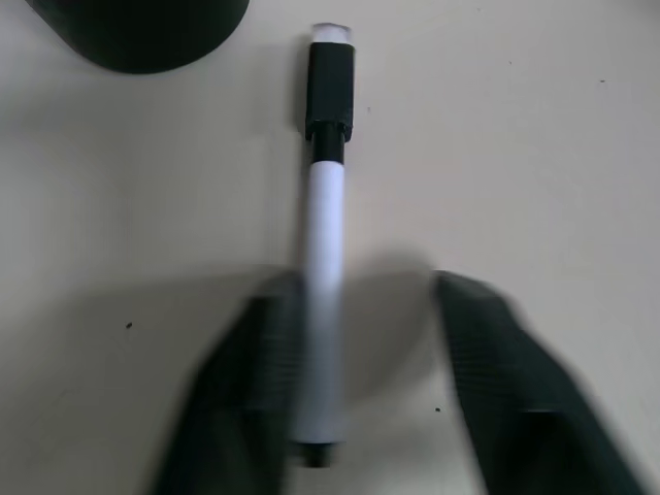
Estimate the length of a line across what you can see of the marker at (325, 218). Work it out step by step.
True size: about 12.4 cm
Endpoints: (316, 466), (333, 24)
Apparent size = sqrt((333 - 316)^2 + (466 - 24)^2) = 442 px
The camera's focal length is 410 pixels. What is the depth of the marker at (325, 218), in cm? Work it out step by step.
Depth = focal length * true size / apparent size = 410 * 12.4 / 442 = 11.5 cm
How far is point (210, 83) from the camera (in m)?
0.125
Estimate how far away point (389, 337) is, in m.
0.104
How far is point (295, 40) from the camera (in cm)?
12.8
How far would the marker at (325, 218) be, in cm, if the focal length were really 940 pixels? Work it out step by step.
Depth = focal length * true size / apparent size = 940 * 12.4 / 442 = 26.4 cm
